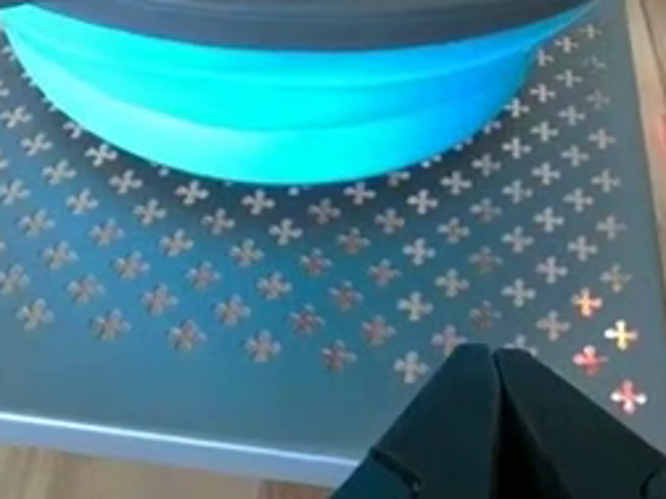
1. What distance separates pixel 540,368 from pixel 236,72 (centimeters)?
Roughly 8.6 centimeters.
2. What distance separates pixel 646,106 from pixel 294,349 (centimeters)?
Roughly 35.4 centimeters.
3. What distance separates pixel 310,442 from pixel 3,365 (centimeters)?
Roughly 6.8 centimeters.
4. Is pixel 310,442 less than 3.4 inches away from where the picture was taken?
no
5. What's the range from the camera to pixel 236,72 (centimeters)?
Pixel 236,72 sits about 15.7 centimeters away.
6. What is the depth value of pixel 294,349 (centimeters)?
I'd estimate 19.5 centimeters.
